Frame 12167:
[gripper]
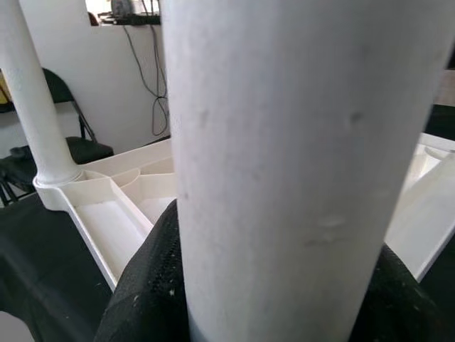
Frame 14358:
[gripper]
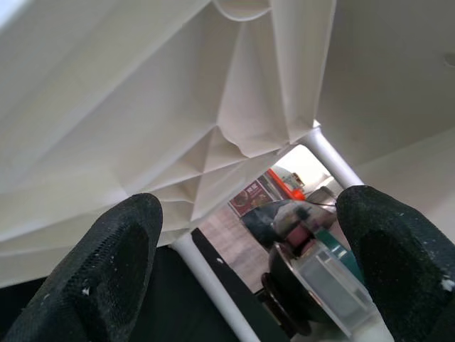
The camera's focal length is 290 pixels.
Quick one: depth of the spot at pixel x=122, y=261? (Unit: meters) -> 0.069 metres
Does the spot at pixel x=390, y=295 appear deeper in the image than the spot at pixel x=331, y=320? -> no
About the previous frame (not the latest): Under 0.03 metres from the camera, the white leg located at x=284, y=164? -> no
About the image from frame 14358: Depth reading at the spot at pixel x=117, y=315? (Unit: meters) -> 0.067 metres
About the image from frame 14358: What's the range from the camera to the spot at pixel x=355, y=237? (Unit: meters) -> 0.088 metres
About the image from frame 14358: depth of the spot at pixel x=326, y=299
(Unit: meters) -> 0.956 metres
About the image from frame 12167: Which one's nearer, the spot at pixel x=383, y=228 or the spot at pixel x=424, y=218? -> the spot at pixel x=383, y=228
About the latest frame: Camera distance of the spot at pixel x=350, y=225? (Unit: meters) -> 0.090 metres
